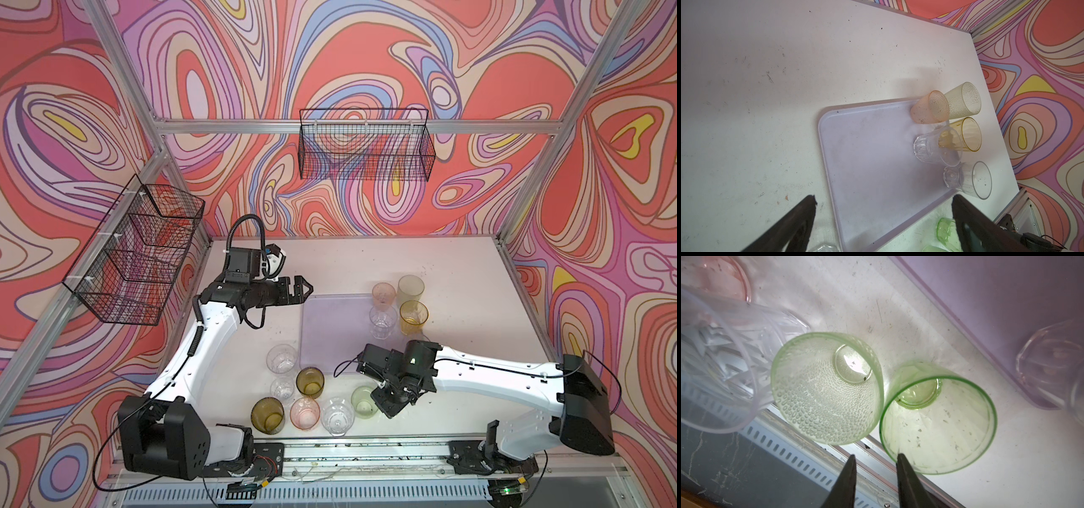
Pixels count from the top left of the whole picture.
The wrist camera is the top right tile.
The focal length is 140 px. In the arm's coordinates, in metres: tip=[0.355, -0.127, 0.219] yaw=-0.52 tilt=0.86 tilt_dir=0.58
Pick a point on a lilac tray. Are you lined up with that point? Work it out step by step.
Lilac tray: at (872, 163)
Going straight down, the gripper lands at: (831, 180)
Gap right in the image: about 0.084 m
Gap up in the image: about 0.030 m
Image right, in the arm's axes = (cos(yaw), sin(yaw)) = (cos(-0.52), sin(-0.52)) = (0.868, -0.497)
Image up, in the arm's axes = (-sin(yaw), cos(yaw)) = (0.497, 0.868)
Move = gap right * image right + gap up * image up = 0.084 * (0.868, -0.497) + 0.030 * (0.497, 0.868) = (0.088, -0.016) m
Goal = tip + move = (0.355, -0.127) + (0.088, -0.016) = (0.443, -0.143) m
Length of the move = sqrt(0.088^2 + (-0.016)^2) = 0.089 m
Lined up (within 0.02 m)? 0.089 >= 0.02, so no
